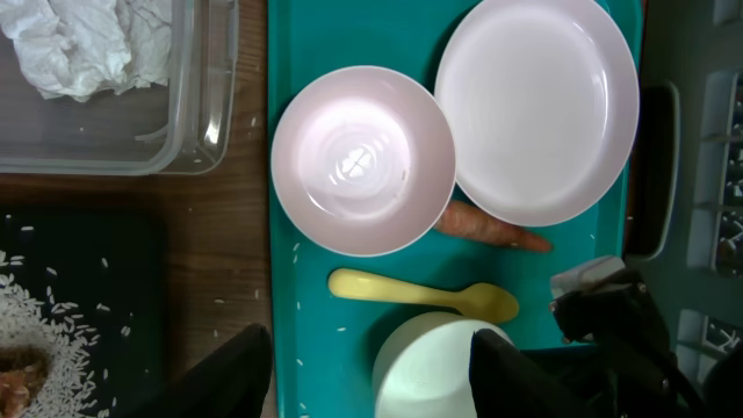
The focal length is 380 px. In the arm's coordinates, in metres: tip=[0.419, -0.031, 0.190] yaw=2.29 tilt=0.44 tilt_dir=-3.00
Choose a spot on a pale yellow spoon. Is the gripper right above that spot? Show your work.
Pale yellow spoon: pixel (483, 302)
Going straight down, the gripper lands at: (312, 242)
Gap right in the picture: about 0.147 m
Gap up in the picture: about -0.063 m
Picture right, in the arm's axes = (cos(yaw), sin(yaw)) = (cos(2.29), sin(2.29)) = (-0.659, 0.752)
Picture up, in the arm's axes = (-sin(yaw), cos(yaw)) = (-0.752, -0.659)
Move = gap right * picture right + gap up * picture up = 0.147 * (-0.659, 0.752) + (-0.063) * (-0.752, -0.659) = (-0.049, 0.152) m
New position = tip + move = (0.419, -0.031) + (-0.049, 0.152) = (0.370, 0.121) m
Length of the move = sqrt((-0.049)^2 + 0.152^2) = 0.160 m
Lined up (within 0.02 m)? 0.160 >= 0.02, so no
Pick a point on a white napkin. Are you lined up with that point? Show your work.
White napkin: pixel (91, 44)
Going straight down, the gripper lands at: (312, 242)
Gap right in the picture: about -0.118 m
Gap up in the picture: about 0.110 m
Picture right, in the arm's axes = (cos(yaw), sin(yaw)) = (cos(2.29), sin(2.29)) = (-0.659, 0.752)
Picture up, in the arm's axes = (-sin(yaw), cos(yaw)) = (-0.752, -0.659)
Move = gap right * picture right + gap up * picture up = -0.118 * (-0.659, 0.752) + 0.110 * (-0.752, -0.659) = (-0.005, -0.161) m
New position = tip + move = (0.419, -0.031) + (-0.005, -0.161) = (0.414, -0.192) m
Length of the move = sqrt((-0.005)^2 + (-0.161)^2) = 0.161 m
Lined up (within 0.02 m)? 0.161 >= 0.02, so no
